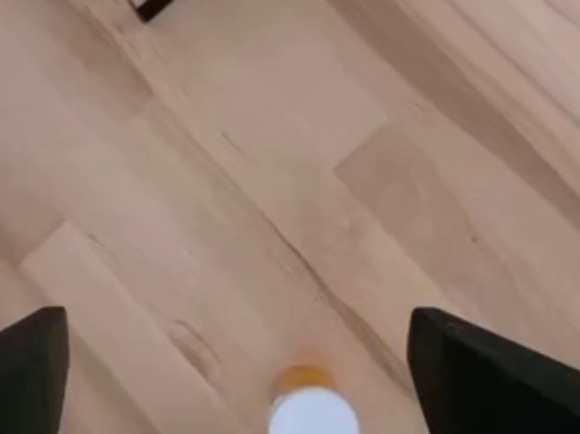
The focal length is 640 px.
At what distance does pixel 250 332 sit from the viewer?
1.259 ft

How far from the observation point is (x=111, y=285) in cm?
38.1

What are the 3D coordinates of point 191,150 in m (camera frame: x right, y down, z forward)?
(-0.060, -0.040, 0.383)

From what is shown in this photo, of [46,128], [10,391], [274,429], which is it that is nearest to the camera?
[10,391]

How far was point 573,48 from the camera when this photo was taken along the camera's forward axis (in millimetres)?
391

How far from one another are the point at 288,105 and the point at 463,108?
0.328 feet

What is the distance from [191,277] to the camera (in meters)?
0.383

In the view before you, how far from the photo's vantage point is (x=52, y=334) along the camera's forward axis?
91 mm

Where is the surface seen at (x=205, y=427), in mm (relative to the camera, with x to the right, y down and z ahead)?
(-52, 127, 383)

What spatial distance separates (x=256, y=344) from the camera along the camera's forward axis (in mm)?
384

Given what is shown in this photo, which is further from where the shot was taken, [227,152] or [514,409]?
[227,152]

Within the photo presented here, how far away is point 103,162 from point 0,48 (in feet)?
0.321

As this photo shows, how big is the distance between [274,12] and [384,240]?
0.490 ft

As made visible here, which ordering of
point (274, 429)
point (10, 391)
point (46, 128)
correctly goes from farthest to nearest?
point (46, 128) > point (274, 429) > point (10, 391)

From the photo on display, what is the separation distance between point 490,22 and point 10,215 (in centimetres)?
30.7

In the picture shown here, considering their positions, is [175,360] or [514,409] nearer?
[514,409]

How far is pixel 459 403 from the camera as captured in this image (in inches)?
3.75

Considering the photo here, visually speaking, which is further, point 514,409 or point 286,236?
point 286,236

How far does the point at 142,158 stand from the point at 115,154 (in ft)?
0.057

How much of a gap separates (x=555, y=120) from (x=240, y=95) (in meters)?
0.179

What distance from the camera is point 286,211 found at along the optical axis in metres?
0.385

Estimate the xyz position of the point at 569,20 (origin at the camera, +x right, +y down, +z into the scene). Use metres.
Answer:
(0.155, -0.111, 0.391)

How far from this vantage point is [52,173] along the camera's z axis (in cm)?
37.9
